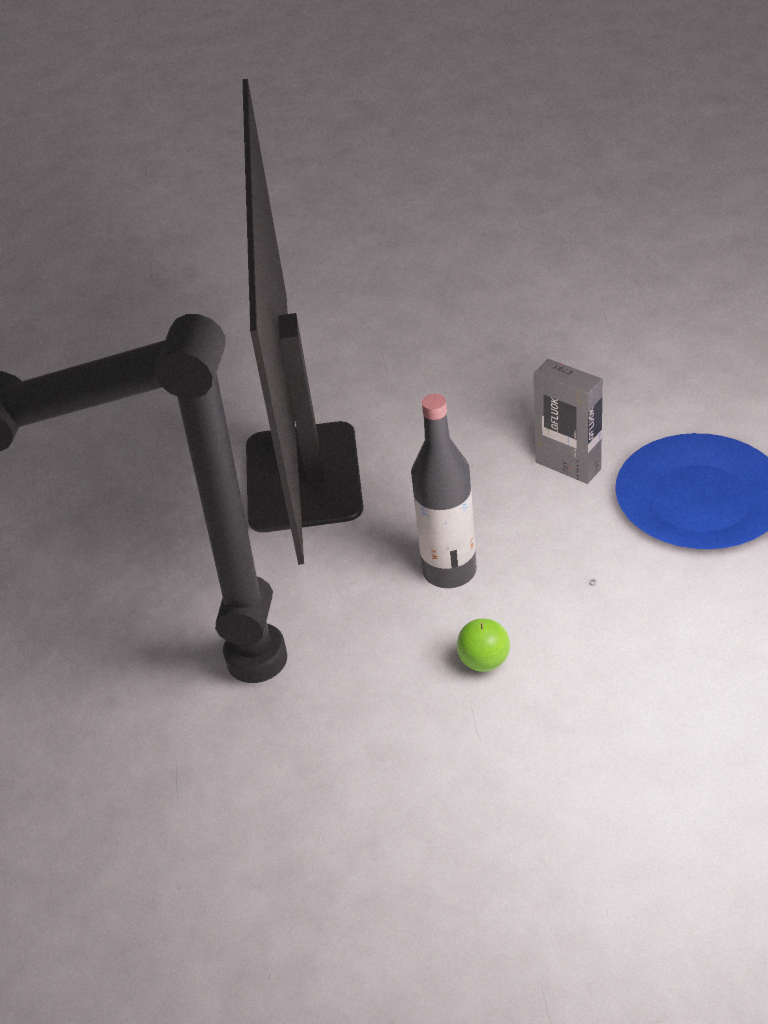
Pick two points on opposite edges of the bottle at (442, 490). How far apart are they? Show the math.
Physical size ≈ 7.4 cm
Edges: (413, 493), (470, 488)
Size in pixels = √((470 − 413)² + (493 − 488)²) = 57 px
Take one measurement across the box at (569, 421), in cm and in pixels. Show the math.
Physical size ≈ 9.8 cm
Edges: (535, 421), (601, 421)
Size in pixels = 601 − 535 = 66 px
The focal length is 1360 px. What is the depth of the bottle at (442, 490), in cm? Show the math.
Depth = focal length × physical size ÷ size in pixels = 1360 × 7.4 ÷ 57 = 176.6 cm
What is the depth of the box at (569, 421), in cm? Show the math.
Depth = focal length × physical size ÷ size in pixels = 1360 × 9.8 ÷ 66 = 201.9 cm
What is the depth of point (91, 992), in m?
1.485
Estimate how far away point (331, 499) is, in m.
1.996
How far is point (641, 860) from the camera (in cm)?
153.4
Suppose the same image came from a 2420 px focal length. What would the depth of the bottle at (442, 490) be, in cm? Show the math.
Depth = focal length × physical size ÷ size in pixels = 2420 × 7.4 ÷ 57 = 314.2 cm
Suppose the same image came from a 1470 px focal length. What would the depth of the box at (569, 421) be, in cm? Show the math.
Depth = focal length × physical size ÷ size in pixels = 1470 × 9.8 ÷ 66 = 218.3 cm
